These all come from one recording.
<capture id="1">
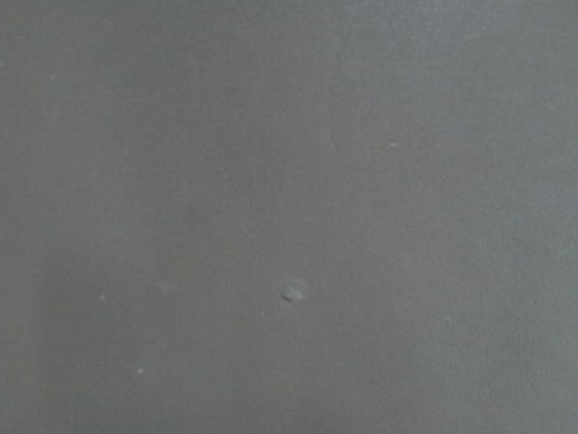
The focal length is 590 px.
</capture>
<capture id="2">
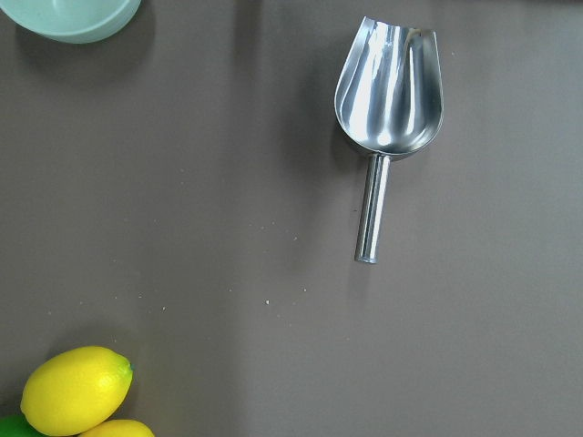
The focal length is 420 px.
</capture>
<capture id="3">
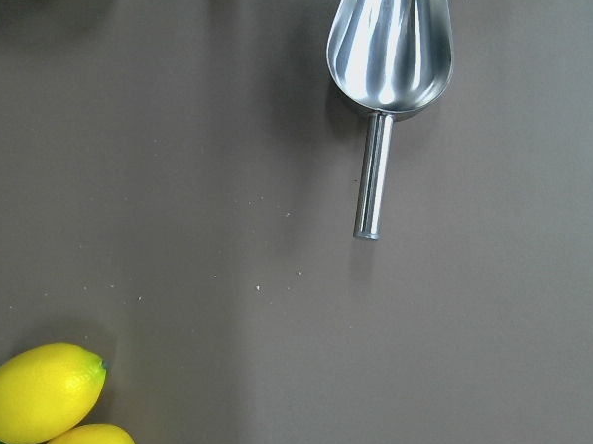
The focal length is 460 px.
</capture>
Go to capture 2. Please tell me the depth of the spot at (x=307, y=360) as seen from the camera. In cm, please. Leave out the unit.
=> 39.9
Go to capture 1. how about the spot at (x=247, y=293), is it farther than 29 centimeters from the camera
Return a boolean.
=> False
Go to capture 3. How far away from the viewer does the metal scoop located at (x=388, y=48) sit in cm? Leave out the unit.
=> 36.9
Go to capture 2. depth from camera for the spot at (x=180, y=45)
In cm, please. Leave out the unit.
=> 41.4
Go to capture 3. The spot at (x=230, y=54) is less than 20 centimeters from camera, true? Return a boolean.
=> False
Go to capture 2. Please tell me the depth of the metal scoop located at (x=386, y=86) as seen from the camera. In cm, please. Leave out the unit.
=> 39.7
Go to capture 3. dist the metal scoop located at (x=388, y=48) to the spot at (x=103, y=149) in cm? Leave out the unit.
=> 25.0
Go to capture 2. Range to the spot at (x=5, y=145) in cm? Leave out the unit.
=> 40.3
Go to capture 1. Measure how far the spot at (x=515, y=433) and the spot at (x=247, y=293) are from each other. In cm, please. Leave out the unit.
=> 8.4
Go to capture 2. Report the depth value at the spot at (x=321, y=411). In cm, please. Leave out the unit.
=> 39.7
